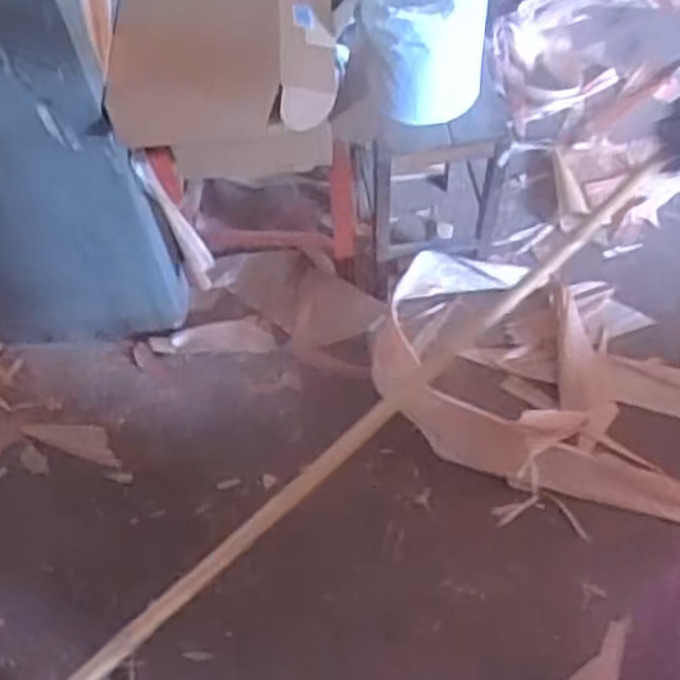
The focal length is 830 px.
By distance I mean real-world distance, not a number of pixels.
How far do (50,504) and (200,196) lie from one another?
68.5cm

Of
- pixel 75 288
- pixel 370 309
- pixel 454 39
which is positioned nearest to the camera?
pixel 454 39

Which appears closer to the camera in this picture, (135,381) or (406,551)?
(406,551)

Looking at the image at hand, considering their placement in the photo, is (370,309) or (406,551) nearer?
(406,551)

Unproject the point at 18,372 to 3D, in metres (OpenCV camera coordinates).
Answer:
(-0.622, 0.062, 1.619)

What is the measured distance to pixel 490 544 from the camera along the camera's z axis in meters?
1.417

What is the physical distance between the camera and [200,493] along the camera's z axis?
4.833 feet

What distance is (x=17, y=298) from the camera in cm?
152.7

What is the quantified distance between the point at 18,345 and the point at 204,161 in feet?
2.154

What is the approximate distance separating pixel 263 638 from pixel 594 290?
945mm

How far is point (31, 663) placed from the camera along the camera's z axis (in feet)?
4.429

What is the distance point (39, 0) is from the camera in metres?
1.004

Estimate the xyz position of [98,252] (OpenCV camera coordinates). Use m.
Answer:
(-0.425, -0.155, 1.459)

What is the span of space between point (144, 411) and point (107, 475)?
0.138m

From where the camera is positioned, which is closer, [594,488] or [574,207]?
[594,488]

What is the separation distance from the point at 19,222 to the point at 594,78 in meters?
1.624

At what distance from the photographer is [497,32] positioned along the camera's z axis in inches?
84.13

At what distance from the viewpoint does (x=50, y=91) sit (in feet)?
3.693

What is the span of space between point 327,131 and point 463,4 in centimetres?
31.0

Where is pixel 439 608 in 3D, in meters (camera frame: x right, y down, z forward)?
(0.160, 0.432, 1.363)

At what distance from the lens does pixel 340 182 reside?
1.754 meters

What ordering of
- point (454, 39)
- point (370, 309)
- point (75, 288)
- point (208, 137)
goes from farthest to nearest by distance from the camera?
1. point (370, 309)
2. point (75, 288)
3. point (454, 39)
4. point (208, 137)

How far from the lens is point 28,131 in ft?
3.853
